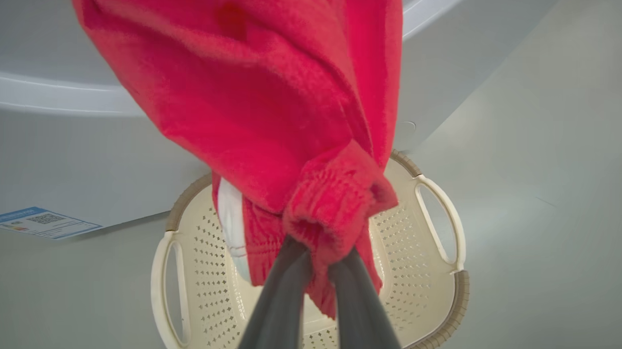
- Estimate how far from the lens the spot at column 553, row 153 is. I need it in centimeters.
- Around 53.4 centimeters
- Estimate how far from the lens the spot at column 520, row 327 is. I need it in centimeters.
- Around 35.9 centimeters
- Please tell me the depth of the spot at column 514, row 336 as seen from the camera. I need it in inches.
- Around 13.8 inches
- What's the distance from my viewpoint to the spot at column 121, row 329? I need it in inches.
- Around 11.9 inches
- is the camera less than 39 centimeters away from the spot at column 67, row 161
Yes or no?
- Yes
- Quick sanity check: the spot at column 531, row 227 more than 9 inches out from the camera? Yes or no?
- Yes
